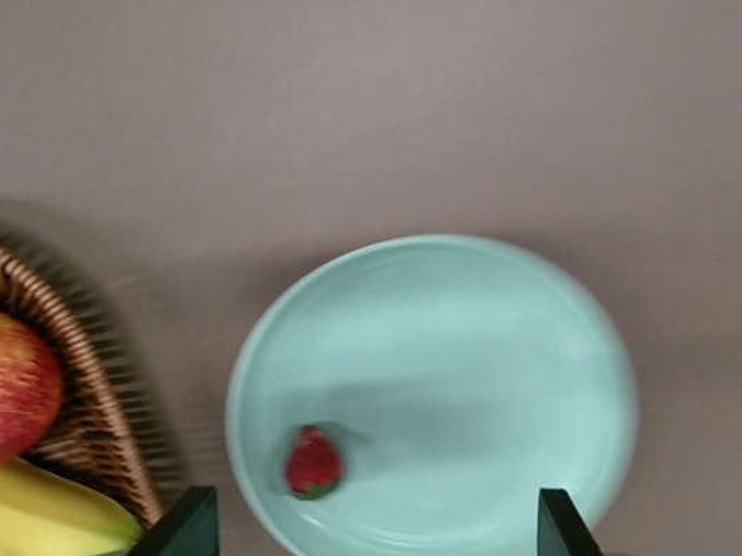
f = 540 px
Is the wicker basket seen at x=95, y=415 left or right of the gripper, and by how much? 5.8 inches to the left
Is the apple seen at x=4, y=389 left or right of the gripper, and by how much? 6.3 inches to the left
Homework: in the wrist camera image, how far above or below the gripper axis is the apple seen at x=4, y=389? 0.7 inches up
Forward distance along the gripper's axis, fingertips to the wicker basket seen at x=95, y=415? 4.0 inches
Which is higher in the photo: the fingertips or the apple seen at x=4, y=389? the apple seen at x=4, y=389
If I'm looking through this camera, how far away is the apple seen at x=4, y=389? 8.7 inches
